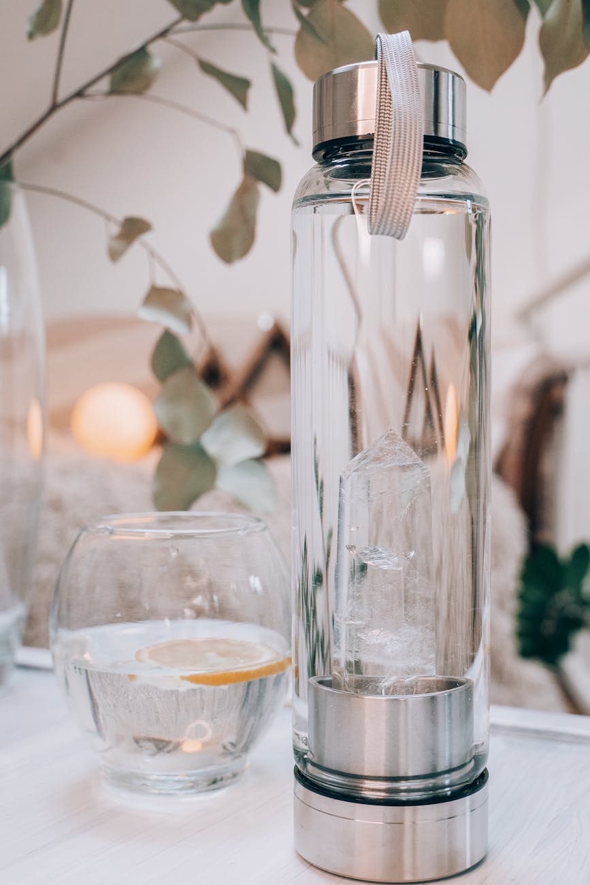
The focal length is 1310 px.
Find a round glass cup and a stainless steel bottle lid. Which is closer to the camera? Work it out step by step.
Round glass cup: at (171, 643), depth ≈ 49.2 cm
Stainless steel bottle lid: at (359, 103), depth ≈ 41.1 cm
Depths: 41.1 < 49.2
Closer to the camera: stainless steel bottle lid
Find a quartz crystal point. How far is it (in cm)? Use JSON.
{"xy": [385, 572], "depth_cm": 43.0}
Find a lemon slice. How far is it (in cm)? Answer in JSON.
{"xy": [215, 660], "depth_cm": 48.3}
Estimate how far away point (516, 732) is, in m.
0.564
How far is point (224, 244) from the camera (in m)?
0.662
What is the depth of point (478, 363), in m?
0.443
